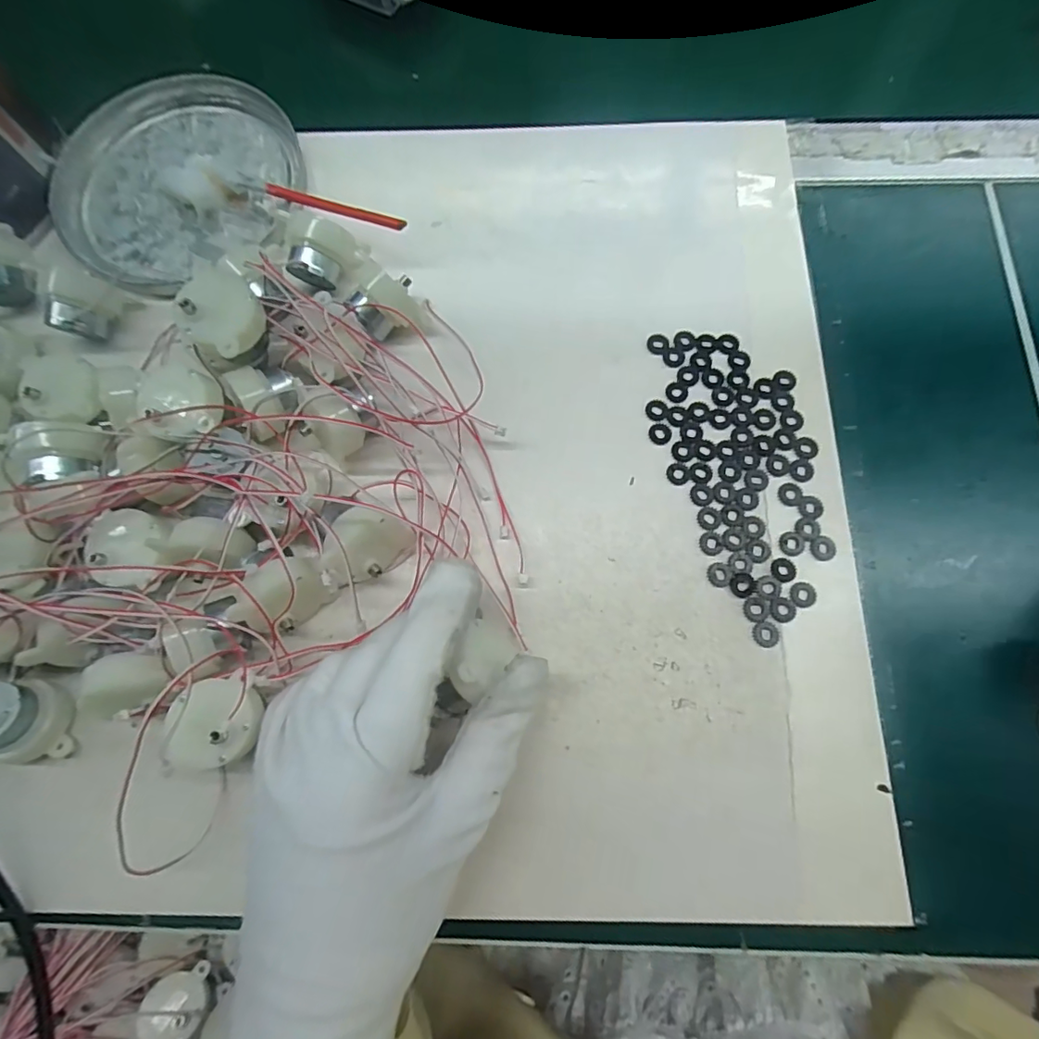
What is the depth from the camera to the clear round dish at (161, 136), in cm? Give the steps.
Edges: (63, 245), (284, 111)
Real span across the line of sight ≈ 14.1 cm
Apparent span = √((284 − 63)² + (245 − 111)²) = 258 px
Focal length ≈ 530 px
Distance from the camera = focal length × real span ÷ apparent span = 530 × 14.1 ÷ 258 = 29.0 cm
